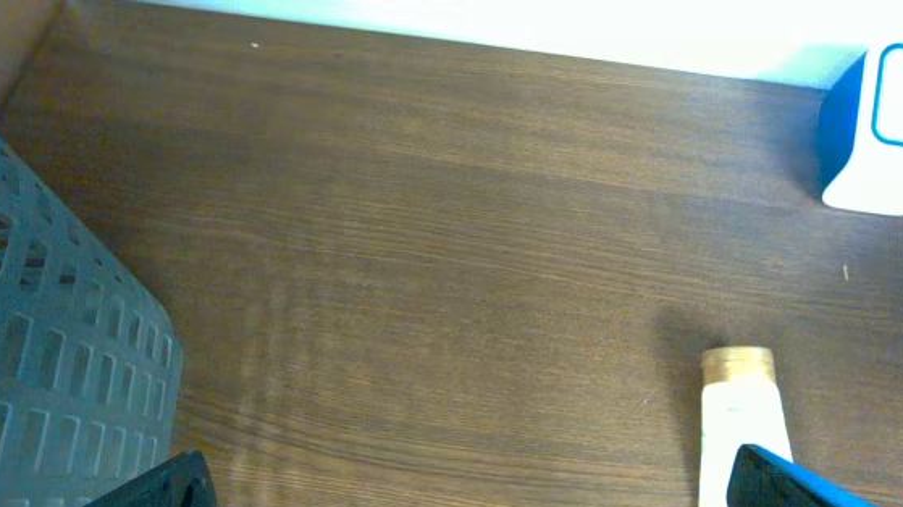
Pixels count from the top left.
Q1. How far does the hand have to reach forward to get level with the grey crate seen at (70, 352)?
A1. 15.2 cm

Q2. The gripper must shift which way to line up with the grey crate, left or right?
A2. left

